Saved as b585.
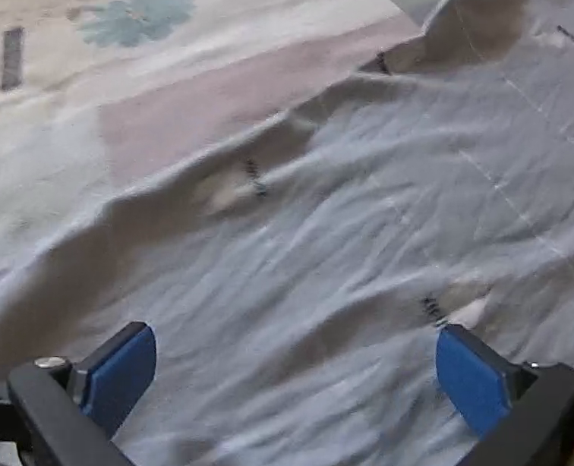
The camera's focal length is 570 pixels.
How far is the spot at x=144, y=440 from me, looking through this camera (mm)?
157 mm
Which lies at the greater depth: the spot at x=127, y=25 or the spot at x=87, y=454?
the spot at x=127, y=25
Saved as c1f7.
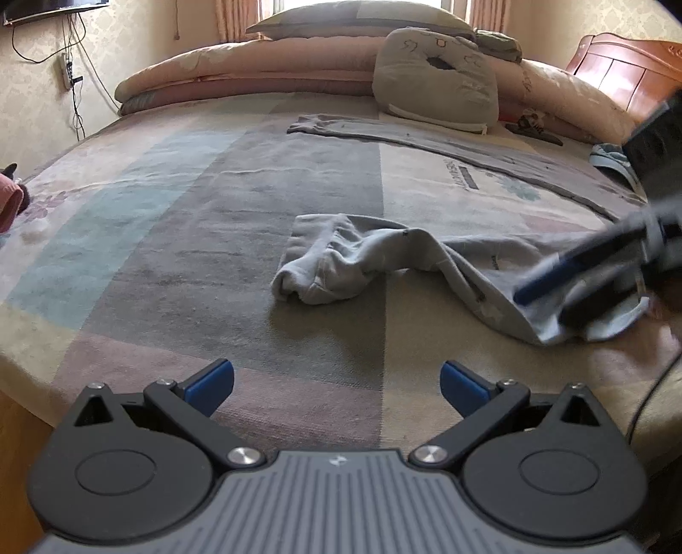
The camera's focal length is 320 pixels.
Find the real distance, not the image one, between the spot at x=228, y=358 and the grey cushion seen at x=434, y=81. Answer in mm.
685 mm
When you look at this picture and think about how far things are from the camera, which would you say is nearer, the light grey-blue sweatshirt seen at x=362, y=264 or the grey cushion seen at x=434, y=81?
the light grey-blue sweatshirt
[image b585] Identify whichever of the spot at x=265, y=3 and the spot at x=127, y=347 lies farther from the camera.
the spot at x=265, y=3
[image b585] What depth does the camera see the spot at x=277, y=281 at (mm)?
187 mm
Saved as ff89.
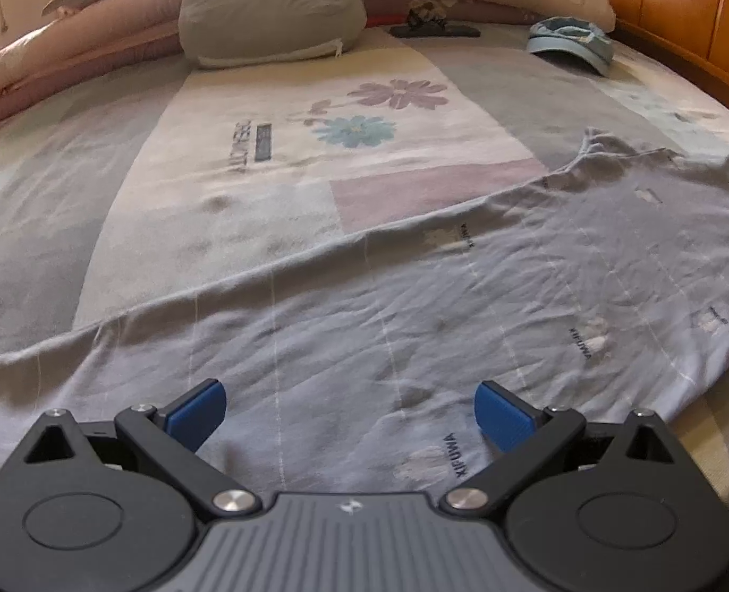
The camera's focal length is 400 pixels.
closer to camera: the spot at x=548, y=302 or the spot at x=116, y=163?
the spot at x=548, y=302
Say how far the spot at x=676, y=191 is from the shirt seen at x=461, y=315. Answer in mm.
258 mm
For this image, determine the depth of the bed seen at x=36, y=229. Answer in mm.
256 mm
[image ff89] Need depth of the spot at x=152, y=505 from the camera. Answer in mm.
53 mm
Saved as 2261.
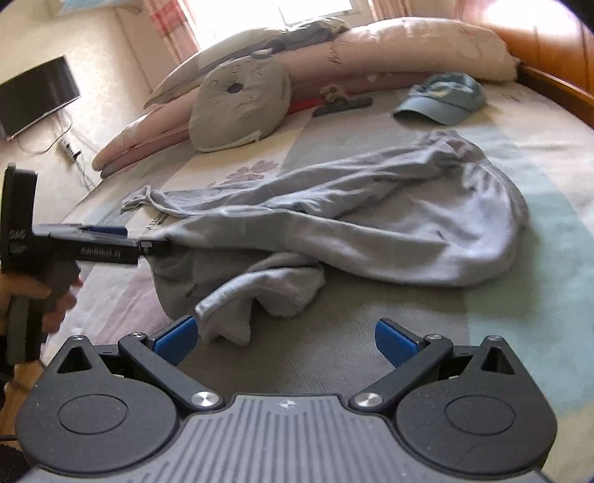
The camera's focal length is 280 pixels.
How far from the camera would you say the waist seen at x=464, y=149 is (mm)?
287 mm
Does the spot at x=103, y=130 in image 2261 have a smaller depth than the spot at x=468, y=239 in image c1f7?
no
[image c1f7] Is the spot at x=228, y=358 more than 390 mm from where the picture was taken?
no
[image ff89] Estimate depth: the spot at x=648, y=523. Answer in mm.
45 mm
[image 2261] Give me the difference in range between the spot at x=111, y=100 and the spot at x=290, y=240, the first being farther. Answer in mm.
1509 mm
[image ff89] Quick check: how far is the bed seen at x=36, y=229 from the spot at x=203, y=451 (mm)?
277 mm
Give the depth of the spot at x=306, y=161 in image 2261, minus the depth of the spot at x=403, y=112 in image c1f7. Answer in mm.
-135 mm
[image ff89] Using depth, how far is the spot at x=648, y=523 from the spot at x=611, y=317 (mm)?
159 mm
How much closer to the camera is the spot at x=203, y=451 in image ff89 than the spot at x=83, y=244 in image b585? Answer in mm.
49 mm
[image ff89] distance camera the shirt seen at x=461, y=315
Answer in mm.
185 mm
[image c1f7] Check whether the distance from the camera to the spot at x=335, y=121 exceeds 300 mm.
yes
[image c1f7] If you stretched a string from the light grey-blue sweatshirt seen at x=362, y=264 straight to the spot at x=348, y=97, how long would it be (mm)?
721 mm
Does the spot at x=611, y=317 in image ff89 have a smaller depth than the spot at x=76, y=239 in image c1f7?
yes
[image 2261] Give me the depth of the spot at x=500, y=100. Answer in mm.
439 mm
